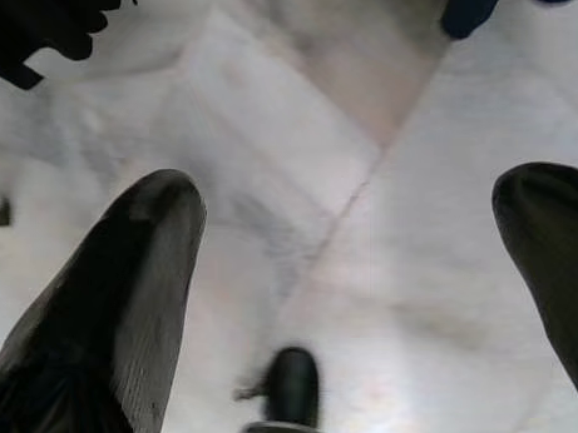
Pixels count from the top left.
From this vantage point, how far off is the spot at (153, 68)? 27.2 in.
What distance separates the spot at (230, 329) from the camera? 25.7 in.
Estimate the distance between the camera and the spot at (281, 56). 26.9 in.
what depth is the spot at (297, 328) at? 25.6 in.
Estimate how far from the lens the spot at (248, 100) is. 26.8 in.
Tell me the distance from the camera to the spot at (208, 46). 27.2 in.
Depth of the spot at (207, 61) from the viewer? 27.1 in.
